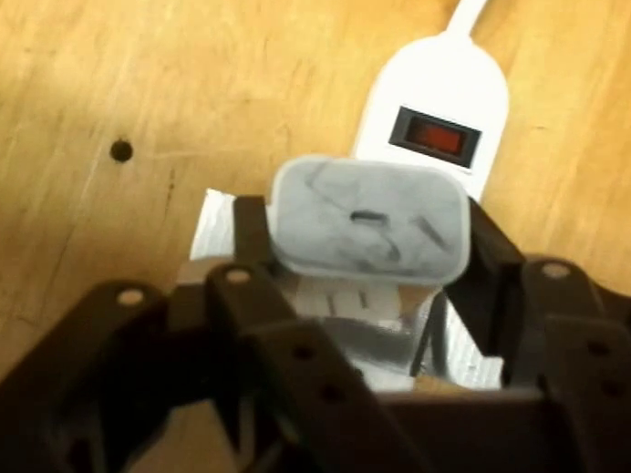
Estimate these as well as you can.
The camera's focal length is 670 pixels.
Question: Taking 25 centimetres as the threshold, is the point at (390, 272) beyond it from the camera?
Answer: No

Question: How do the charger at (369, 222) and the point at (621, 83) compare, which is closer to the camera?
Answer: The charger at (369, 222) is closer.

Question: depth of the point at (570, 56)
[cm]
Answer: Around 28.8 centimetres.

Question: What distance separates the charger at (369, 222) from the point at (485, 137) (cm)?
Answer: Straight line: 12.6 centimetres.

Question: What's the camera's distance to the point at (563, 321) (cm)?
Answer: Approximately 10.9 centimetres.

